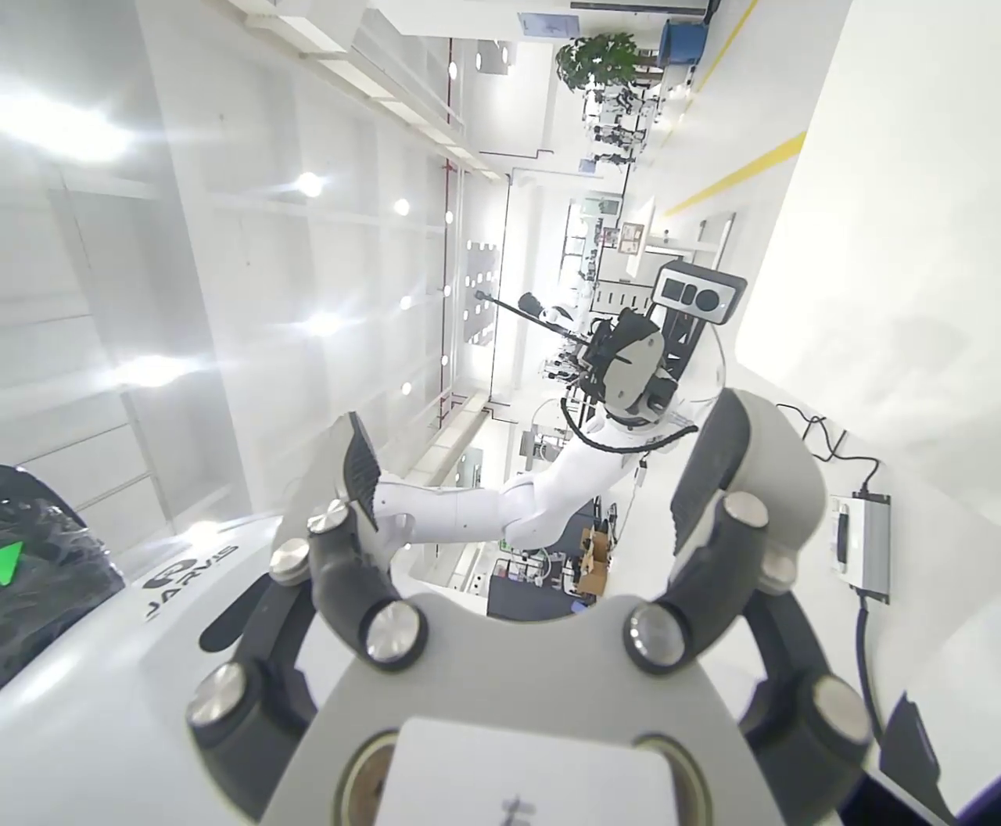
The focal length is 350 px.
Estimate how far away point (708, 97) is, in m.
3.465
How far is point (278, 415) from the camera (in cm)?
495.9
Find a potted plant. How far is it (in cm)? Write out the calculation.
Position in the image: (610, 59)
Endpoints: (556, 65), (640, 56)
Size in the image = sqrt((640 - 556)^2 + (65 - 56)^2) = 84 px
Actual size ≈ 103.8 cm
Distance from the camera = focal length * actual size / size in the image = 350 * 103.8 / 84 = 432.5 cm
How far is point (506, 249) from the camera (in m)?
7.878
